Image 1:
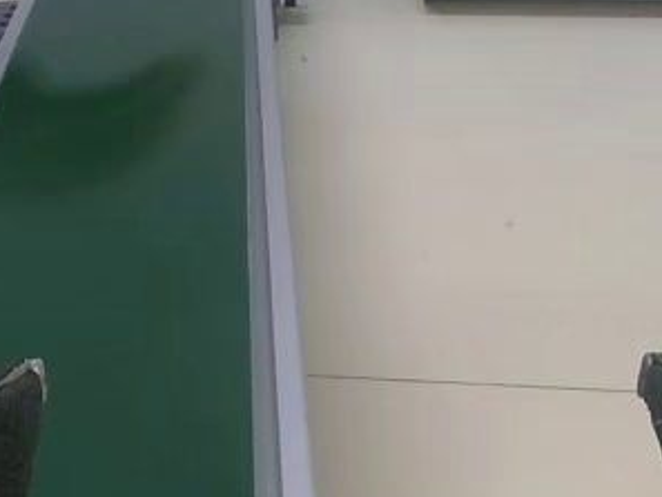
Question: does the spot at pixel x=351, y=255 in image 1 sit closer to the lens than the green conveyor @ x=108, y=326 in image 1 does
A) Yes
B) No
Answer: B

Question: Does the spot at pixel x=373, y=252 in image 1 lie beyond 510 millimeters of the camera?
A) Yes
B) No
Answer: B

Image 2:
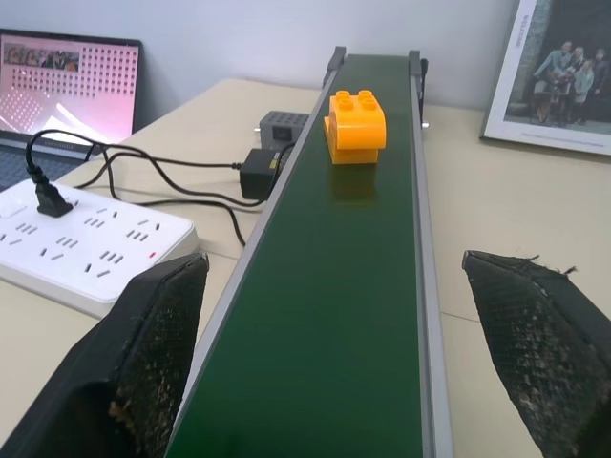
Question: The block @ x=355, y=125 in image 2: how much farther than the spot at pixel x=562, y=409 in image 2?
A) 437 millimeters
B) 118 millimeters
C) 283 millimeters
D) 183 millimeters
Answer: D

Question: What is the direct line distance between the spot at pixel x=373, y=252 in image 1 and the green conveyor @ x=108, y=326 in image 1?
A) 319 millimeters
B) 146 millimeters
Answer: B

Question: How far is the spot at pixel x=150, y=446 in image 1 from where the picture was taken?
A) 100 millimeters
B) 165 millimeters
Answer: B

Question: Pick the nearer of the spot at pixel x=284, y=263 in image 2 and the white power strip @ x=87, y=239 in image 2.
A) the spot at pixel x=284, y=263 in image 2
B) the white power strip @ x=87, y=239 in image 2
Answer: A

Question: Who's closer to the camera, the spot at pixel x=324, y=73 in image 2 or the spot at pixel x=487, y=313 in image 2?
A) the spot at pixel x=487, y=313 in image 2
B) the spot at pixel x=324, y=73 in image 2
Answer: A

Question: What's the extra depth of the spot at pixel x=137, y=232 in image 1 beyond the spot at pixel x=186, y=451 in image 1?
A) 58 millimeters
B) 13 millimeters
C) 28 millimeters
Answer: A

